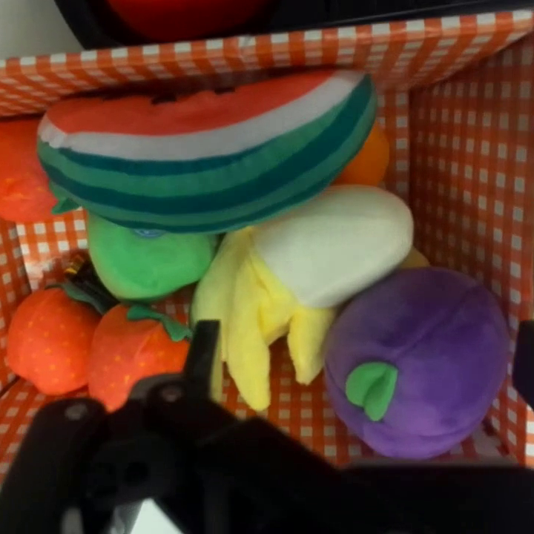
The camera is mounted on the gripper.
Operator: Planning a pinch grasp on the watermelon slice: how wide is it?
Robot: 0.049 m
Operator: Which is at a greater distance from the camera, the red-orange round plush toy at pixel (9, 173) or the purple plush toy at pixel (417, 336)?
Robot: the red-orange round plush toy
Operator: What width must the gripper clear to close on the purple plush toy at pixel (417, 336)?
Robot: 0.063 m
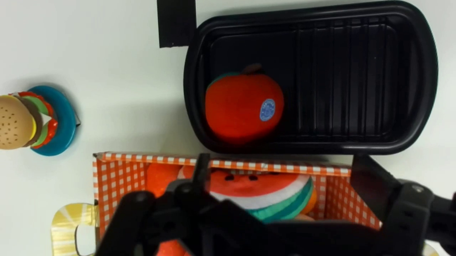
Operator: Planning a pinch grasp on the red plush toy at pixel (244, 95): how wide is it?
Robot: 0.083 m
Operator: Which is at a greater distance from the camera, the red plush toy at pixel (244, 95) or the black tray?
Robot: the black tray
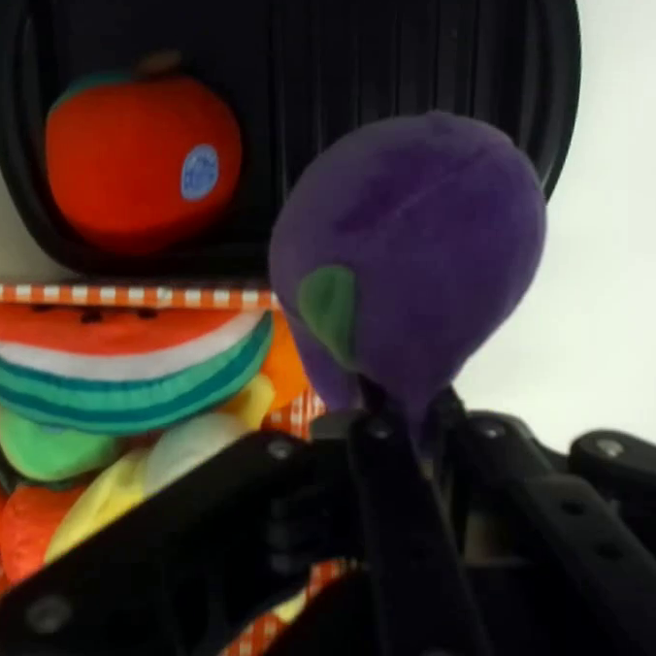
Operator: Planning a pinch grasp on the red-orange round plush toy at pixel (141, 133): how wide is it?
Robot: 0.081 m
Operator: Which is at a greater distance from the camera, the red-orange round plush toy at pixel (141, 133) or the purple plush toy at pixel (408, 232)?
Robot: the red-orange round plush toy
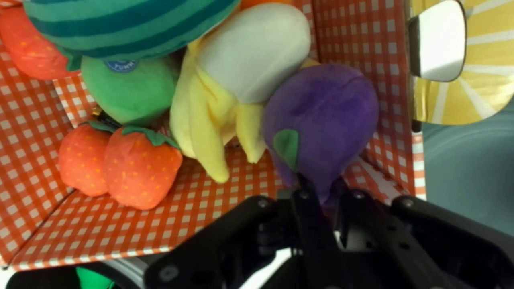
Operator: Which is at a greater distance from the camera, the purple plush toy at pixel (320, 119) or the red plush toy at pixel (143, 157)?
Robot: the red plush toy
